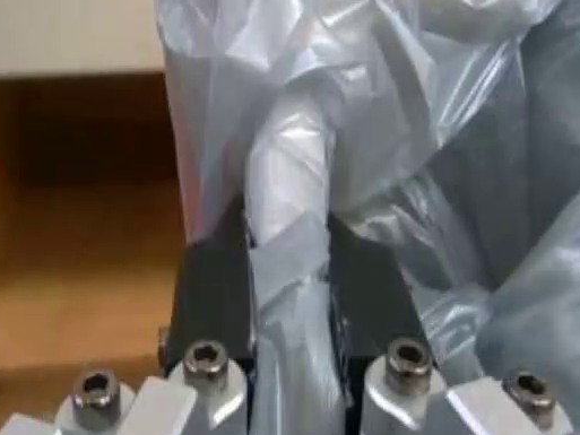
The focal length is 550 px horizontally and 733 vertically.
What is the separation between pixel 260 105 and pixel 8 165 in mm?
492

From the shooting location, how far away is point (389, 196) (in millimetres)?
144

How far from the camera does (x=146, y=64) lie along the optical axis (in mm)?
334

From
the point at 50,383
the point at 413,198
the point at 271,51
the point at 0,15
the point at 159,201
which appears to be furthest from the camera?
the point at 159,201

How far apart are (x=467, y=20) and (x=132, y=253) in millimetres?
454

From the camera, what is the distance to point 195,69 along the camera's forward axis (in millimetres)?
123

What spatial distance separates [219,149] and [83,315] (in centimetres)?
40.5

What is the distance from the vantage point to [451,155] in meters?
0.147

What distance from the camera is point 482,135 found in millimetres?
146

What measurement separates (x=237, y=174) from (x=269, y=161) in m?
0.013

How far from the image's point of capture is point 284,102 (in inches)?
4.70

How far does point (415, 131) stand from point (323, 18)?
3.2 centimetres

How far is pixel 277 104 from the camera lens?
119mm

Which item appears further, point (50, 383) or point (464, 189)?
point (50, 383)

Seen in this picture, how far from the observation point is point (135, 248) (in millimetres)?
541

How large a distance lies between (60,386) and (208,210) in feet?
1.308

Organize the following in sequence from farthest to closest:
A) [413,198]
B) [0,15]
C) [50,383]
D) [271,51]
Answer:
[50,383]
[0,15]
[413,198]
[271,51]

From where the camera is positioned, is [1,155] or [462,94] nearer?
[462,94]

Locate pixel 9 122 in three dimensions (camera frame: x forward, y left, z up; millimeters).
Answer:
(540, 289, 74)

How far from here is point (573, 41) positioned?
143 mm

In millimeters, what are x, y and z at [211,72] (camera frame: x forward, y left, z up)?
(120, 17, 24)

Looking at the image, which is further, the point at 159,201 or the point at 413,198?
the point at 159,201

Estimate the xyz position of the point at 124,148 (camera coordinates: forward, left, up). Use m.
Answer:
(0.637, 0.196, 0.061)
